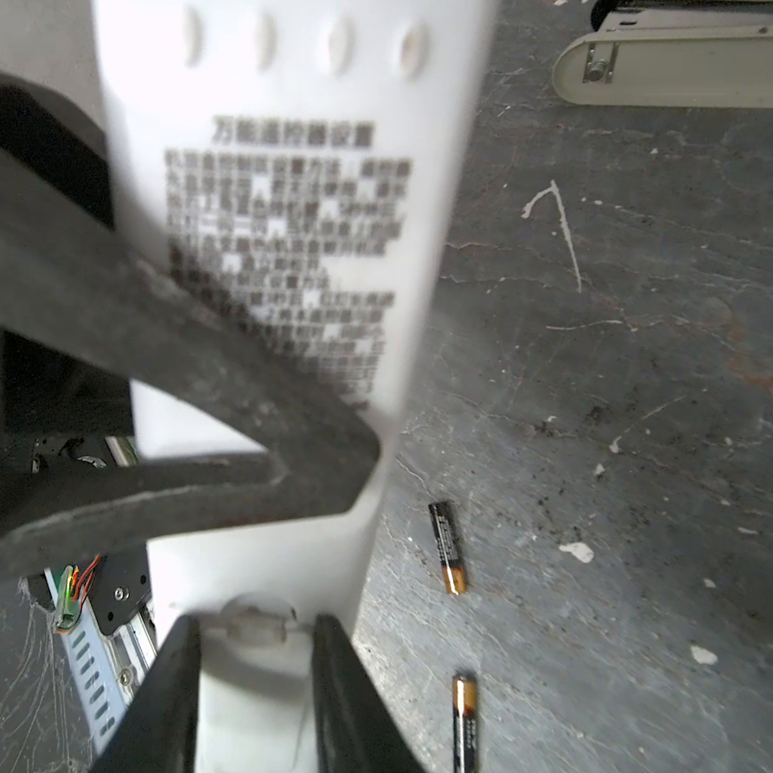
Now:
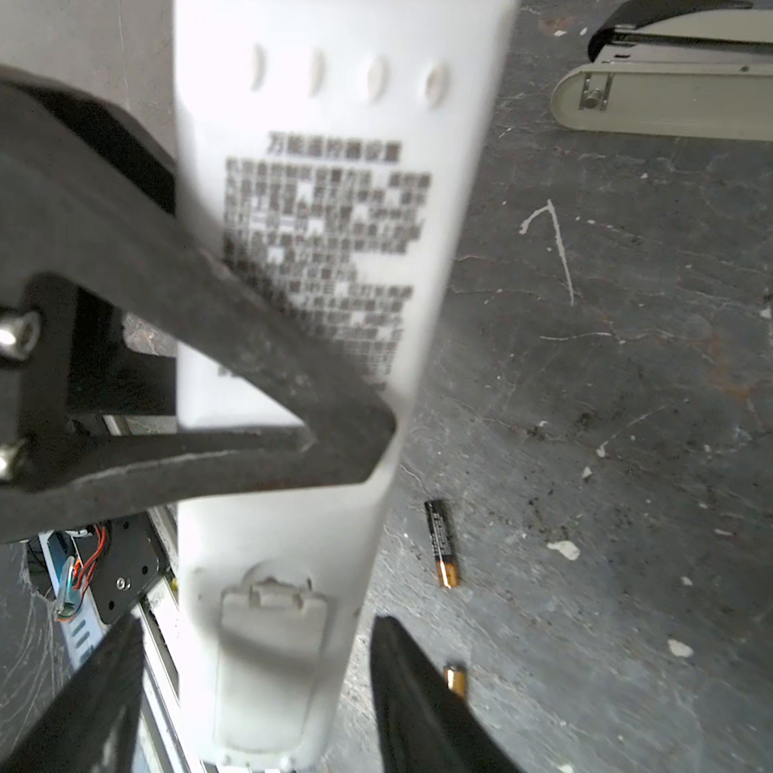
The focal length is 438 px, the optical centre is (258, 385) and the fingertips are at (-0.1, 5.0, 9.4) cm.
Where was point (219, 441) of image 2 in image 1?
[180, 475]
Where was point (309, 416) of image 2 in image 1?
[278, 446]
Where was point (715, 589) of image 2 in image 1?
[740, 591]
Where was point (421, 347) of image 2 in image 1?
[408, 357]
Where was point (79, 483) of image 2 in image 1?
[19, 533]
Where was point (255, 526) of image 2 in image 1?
[232, 559]
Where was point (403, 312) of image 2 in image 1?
[383, 322]
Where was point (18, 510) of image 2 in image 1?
out of view
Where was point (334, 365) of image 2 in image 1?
[306, 387]
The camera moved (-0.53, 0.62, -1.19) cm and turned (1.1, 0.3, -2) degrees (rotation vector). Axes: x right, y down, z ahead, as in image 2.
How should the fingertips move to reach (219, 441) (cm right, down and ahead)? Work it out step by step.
Same point in image 1: (180, 475)
Lens distortion: small
Without the rotation = (180, 475) rotated by (-1.1, -0.3, 2) degrees = (174, 481)
Parallax in x = 174 - 219 = -45 px
Pixels from centre = 174 - 258 = -84 px
Depth = (focal length * move right - pixels from centre * move ahead) / parallax = (438 * (-0.53) - (-84) * (-1.19)) / (-45) = (-232.14 - 99.96) / (-45) = -332.1 / (-45) = 7.4 cm
Right of the camera = (x - centre x) * depth / focal length = (219 - 258) * 7.4 / 438 = -0.7 cm
Down from the camera = (y - centre y) * depth / focal length = (441 - 385) * 7.4 / 438 = 0.9 cm
From the fingertips = (right, down, depth) - fingertips = (-0.7, 0.9, 7.4) - (-0.1, 5.0, 9.4) = (-0.6, -4.1, -2.0) cm
Would the fingertips close on that exact spot? no
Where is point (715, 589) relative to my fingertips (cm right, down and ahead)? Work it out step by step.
Same point in image 1: (740, 591)
Lens distortion: small
Without the rotation = (740, 591) rotated by (-1.1, -0.3, 2) degrees = (732, 617)
Parallax in y = 617 - 589 = 28 px
Pixels from centre = 617 - 385 = 232 px
Depth = (focal length * move down - pixels from centre * move ahead) / parallax = (438 * 0.62 - 232 * (-1.19)) / 28 = (271.56 - (-276.08)) / 28 = 547.64 / 28 = 19.6 cm
Right of the camera ~ 20.5 cm
Down from the camera ~ 8.5 cm
From the fingertips = (right, down, depth) - fingertips = (20.5, 8.5, 19.6) - (-0.1, 5.0, 9.4) = (20.6, 3.5, 10.2) cm
Would the fingertips close on that exact spot? no
